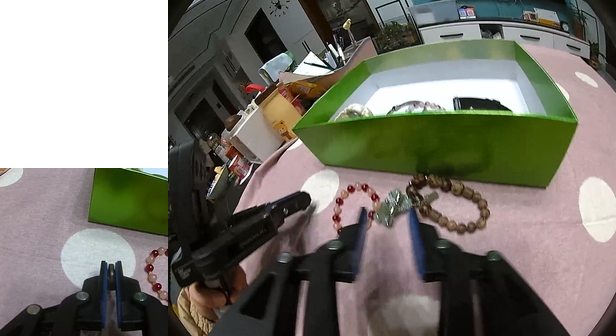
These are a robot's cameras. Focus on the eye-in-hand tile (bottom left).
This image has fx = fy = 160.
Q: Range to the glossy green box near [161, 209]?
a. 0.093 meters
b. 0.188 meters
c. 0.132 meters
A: c.
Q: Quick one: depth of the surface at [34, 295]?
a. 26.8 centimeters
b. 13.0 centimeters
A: b.
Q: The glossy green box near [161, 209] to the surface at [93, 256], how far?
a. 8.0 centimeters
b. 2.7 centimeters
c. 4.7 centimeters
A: a.
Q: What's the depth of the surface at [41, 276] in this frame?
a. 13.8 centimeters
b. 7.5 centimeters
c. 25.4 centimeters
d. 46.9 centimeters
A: a.
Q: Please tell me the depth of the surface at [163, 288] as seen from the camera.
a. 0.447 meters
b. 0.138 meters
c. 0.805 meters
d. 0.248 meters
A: b.
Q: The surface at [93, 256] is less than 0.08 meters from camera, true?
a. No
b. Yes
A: a.
